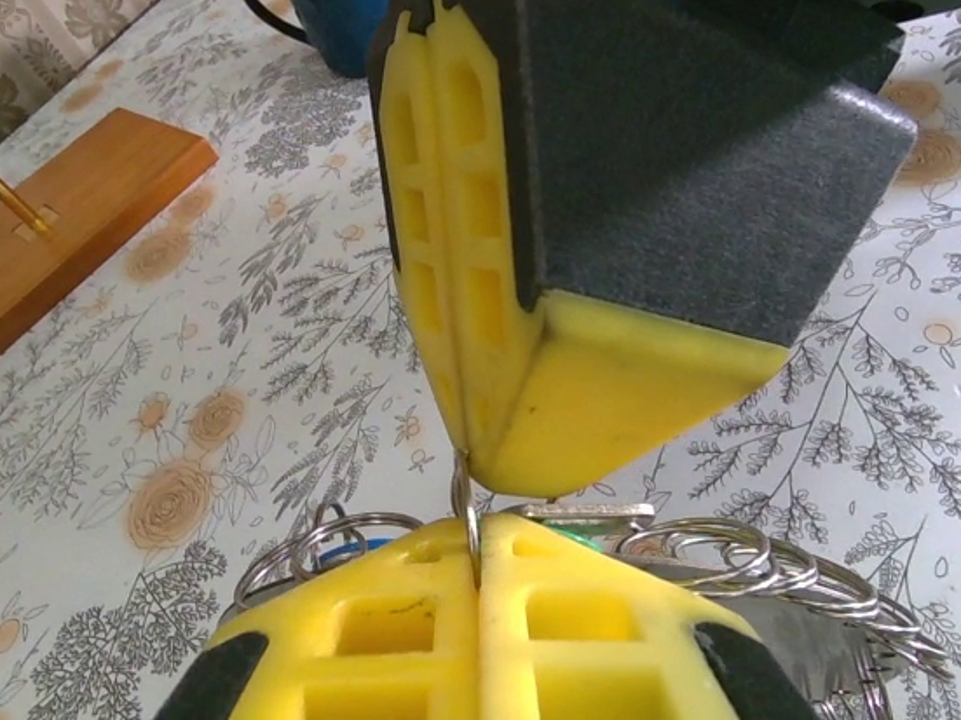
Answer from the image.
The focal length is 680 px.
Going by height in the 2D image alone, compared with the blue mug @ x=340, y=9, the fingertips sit lower.
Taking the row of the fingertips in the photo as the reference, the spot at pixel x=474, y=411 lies above it.
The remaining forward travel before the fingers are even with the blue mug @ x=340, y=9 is 39 cm.
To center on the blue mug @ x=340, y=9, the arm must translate left.
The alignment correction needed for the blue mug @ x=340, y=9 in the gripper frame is 8 cm to the left and 5 cm up.
